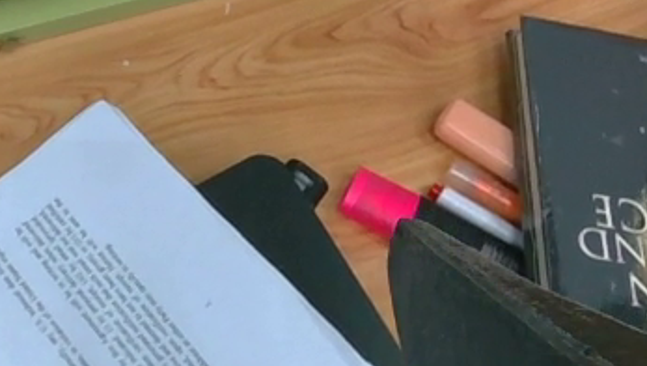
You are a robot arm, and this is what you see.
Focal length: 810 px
* **lens-to-point [256, 124] distance:** 0.413 m.
* **shallower of point [468, 282] and point [625, 195]:** Point [468, 282].
* **camera range gap point [68, 290] over point [487, 271]:** 0.218 m.
* **viewer distance to point [271, 264]:** 0.360 m.
* **point [468, 282] ↔ point [256, 124] distance:** 0.302 m.
* **straight-line distance point [625, 195] to point [487, 271]:** 0.302 m.
